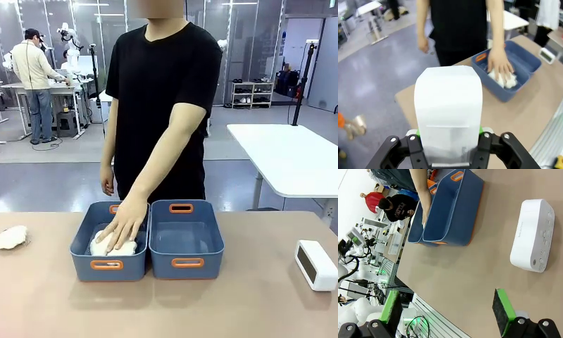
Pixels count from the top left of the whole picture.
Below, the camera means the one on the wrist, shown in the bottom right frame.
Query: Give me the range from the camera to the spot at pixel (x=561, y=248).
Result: roughly 282 mm
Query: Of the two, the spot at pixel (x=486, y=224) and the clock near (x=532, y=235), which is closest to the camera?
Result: the clock near (x=532, y=235)
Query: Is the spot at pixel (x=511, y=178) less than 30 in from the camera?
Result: yep
